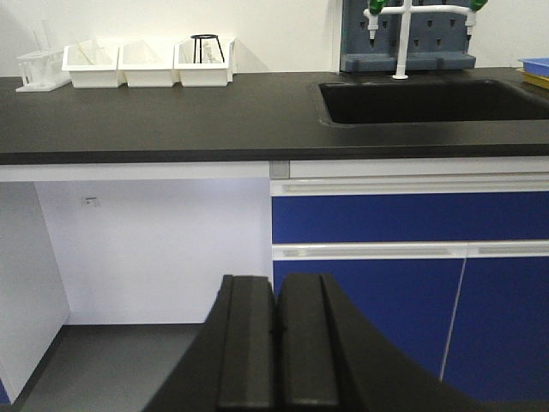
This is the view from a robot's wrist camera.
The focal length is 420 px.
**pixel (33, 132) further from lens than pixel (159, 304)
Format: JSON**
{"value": false}

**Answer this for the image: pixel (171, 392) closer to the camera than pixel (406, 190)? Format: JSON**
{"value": true}

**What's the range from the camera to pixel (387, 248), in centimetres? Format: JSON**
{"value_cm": 85.3}

